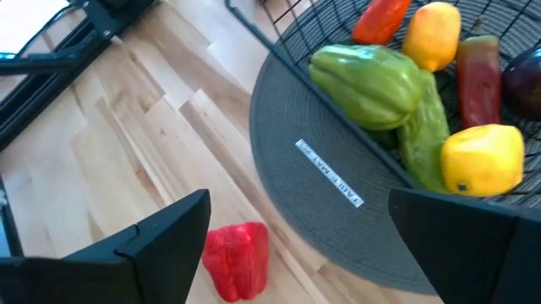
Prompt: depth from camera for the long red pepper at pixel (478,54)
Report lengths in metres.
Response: 0.247 m

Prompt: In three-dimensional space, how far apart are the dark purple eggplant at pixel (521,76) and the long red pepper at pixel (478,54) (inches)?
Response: 1.6 in

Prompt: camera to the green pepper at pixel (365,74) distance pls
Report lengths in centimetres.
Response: 22.0 cm

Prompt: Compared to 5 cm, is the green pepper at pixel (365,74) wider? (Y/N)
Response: Y

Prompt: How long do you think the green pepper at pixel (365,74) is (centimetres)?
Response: 9.1 cm

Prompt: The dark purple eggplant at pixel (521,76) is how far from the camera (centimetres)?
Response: 22.3 cm

